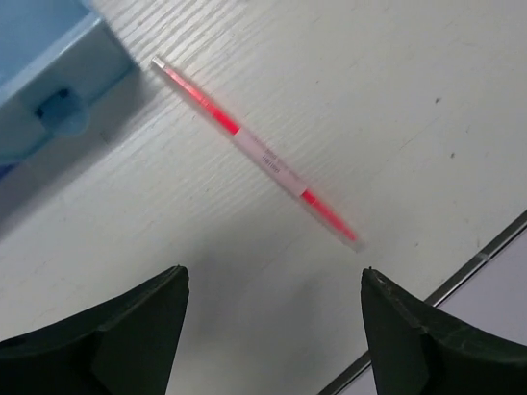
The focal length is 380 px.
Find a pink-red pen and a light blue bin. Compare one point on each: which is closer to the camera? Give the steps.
Pink-red pen: at (242, 138), depth ≈ 20.2 cm
Light blue bin: at (55, 57), depth ≈ 11.5 cm
Comparison: 11.5 < 20.2
Answer: light blue bin
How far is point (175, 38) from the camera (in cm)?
18.6
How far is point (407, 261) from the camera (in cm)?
24.3
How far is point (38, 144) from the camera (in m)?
0.178
